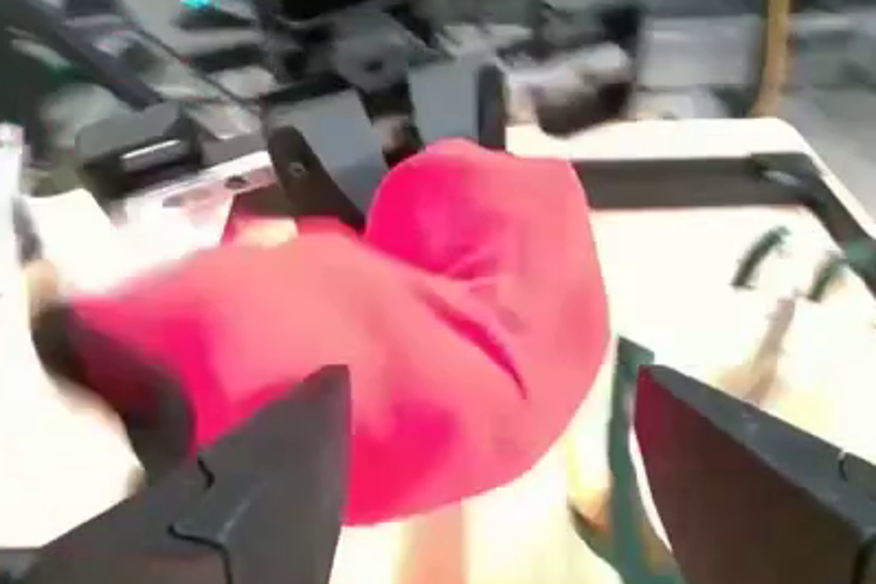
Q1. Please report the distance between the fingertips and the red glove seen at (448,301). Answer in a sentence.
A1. The red glove seen at (448,301) lies roughly 3.7 cm from the fingertips.

